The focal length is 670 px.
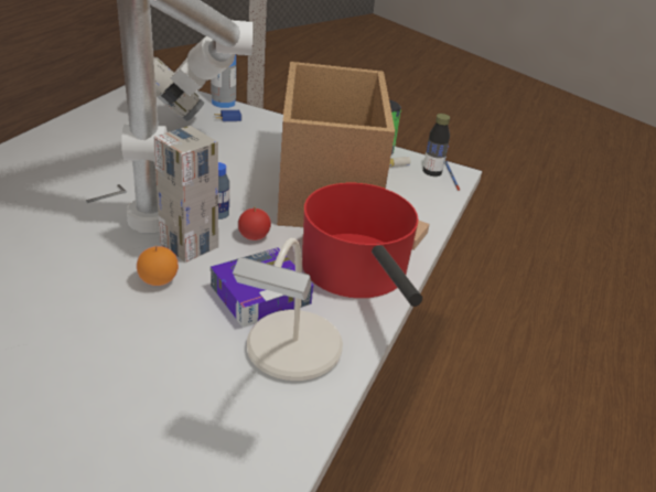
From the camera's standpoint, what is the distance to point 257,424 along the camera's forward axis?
0.912 metres

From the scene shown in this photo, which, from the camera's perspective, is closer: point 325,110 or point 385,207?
point 385,207

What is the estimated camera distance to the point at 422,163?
1581 mm

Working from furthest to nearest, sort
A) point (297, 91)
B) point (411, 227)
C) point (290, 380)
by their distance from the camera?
1. point (297, 91)
2. point (411, 227)
3. point (290, 380)

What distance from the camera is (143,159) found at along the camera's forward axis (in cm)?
117.7

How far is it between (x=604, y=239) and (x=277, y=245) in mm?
1932

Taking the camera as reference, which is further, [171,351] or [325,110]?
[325,110]

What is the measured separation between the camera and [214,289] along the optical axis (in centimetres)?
113.0

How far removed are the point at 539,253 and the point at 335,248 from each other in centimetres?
171.6

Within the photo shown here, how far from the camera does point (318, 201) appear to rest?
4.000 feet

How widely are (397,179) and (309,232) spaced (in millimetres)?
439

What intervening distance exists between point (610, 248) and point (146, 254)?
84.20 inches

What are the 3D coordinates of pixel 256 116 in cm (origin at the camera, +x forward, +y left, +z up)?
(170.6, 18.0, 32.7)

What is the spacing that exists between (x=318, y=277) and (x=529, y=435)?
1020 mm

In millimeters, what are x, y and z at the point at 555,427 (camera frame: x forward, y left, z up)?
(1873, -649, -519)

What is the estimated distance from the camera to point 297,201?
1.277 meters

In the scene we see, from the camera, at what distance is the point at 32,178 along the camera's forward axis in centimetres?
137.0

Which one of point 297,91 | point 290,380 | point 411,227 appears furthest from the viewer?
point 297,91

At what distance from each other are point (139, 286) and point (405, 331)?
1191mm

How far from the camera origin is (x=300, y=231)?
4.268ft

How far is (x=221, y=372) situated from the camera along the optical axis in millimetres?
984

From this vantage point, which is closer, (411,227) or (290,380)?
(290,380)

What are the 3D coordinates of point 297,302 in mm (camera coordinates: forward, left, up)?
(976, 44, -82)
